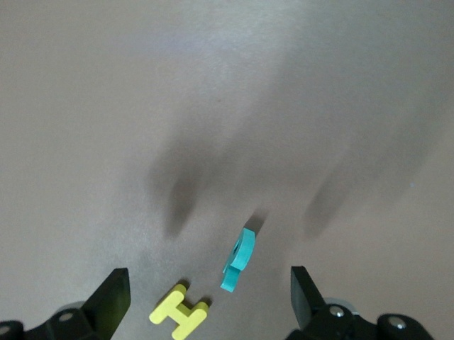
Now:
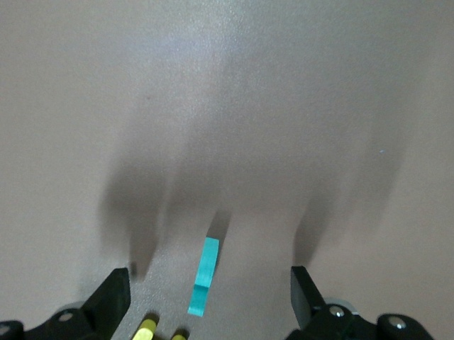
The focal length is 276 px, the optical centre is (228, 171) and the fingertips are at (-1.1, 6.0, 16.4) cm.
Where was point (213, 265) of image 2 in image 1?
[249, 253]
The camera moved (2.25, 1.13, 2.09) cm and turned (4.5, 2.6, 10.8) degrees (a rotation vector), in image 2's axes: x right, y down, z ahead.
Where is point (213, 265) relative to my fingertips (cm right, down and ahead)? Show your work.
Match in image 1: (249, 253)
Lens distortion: small
Corrected for the turn = (249, 253) rotated by (-4.5, -2.6, -10.8) degrees = (254, 272)
Disparity in x = 254 - 213 = 41 px
Pixels from centre = 254 - 228 = 26 px
Depth = (focal length × move right - pixels from centre × move ahead) / disparity = (276 × 2.25 - 26 × 2.09) / 41 = (621 - 54.34) / 41 = 566.66 / 41 = 13.8 cm
Right of the camera = (x - centre x) × depth / focal length = (213 - 228) × 13.8 / 276 = -0.8 cm
Down from the camera = (y - centre y) × depth / focal length = (265 - 171) × 13.8 / 276 = 4.7 cm
Offset = (right, down, depth) - fingertips = (-0.8, 4.7, 13.8) - (-1.1, 6.0, 16.4) = (0.3, -1.3, -2.6) cm
Is that point where the fingertips would close? maybe
